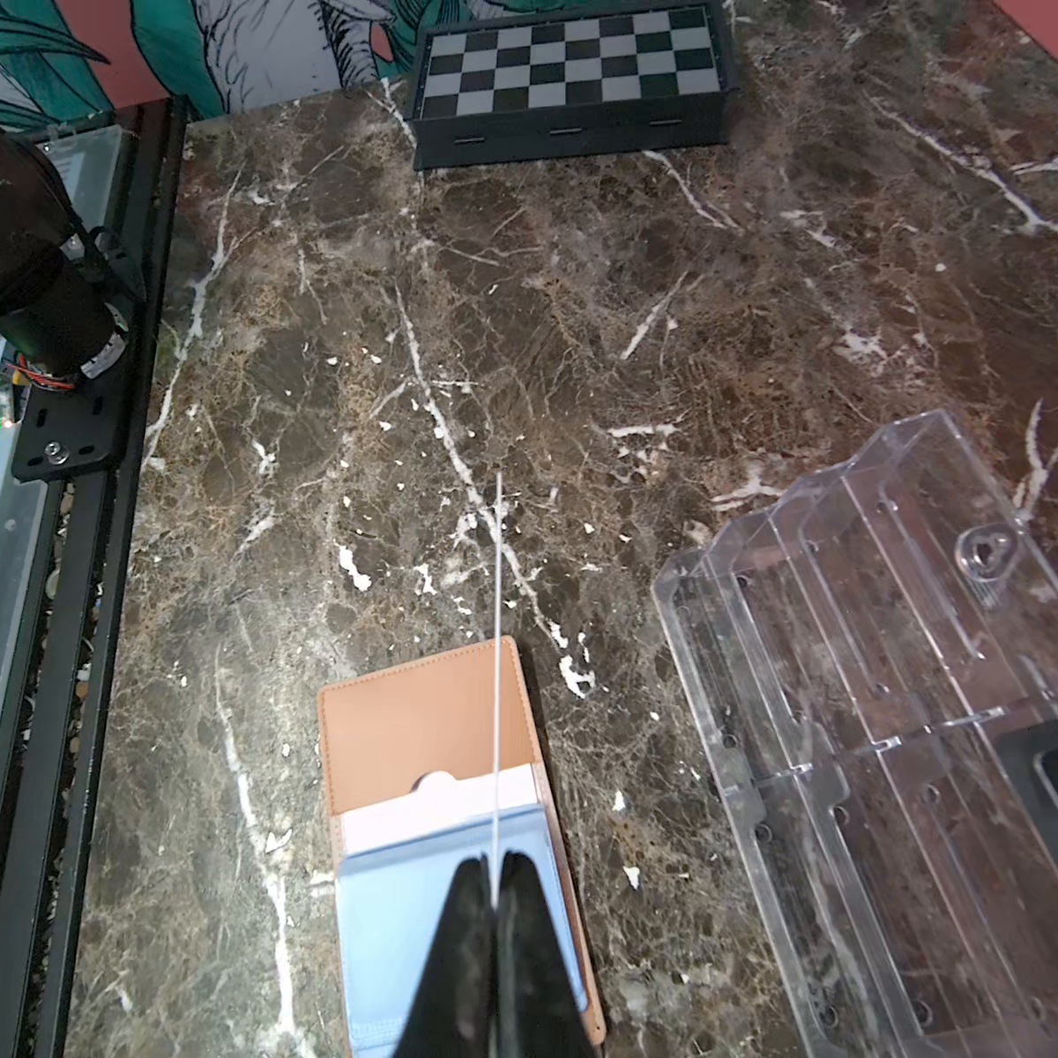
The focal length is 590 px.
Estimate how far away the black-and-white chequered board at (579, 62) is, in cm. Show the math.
Actual size ≈ 22.6 cm
Edge pixels: (421, 80), (712, 48)
Size in the image = √((712 − 421)² + (80 − 48)²) = 293 px
Depth = focal length × actual size ÷ size in the image = 590 × 22.6 ÷ 293 = 45.5 cm
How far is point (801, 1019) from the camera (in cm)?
23.0
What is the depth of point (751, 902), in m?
0.25
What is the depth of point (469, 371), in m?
0.39
